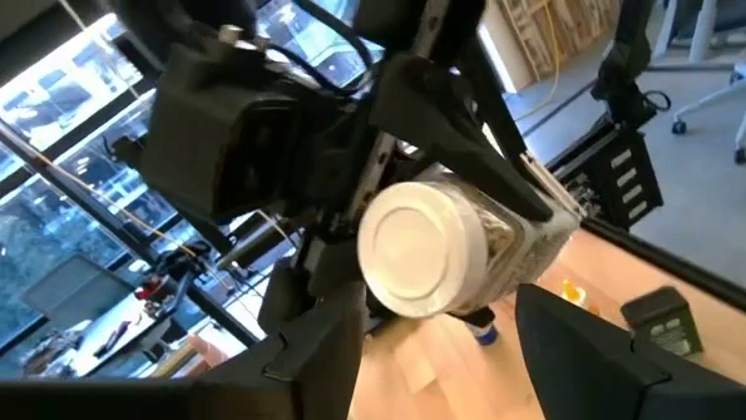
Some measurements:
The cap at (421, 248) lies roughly 0.028 metres from the fingertips.
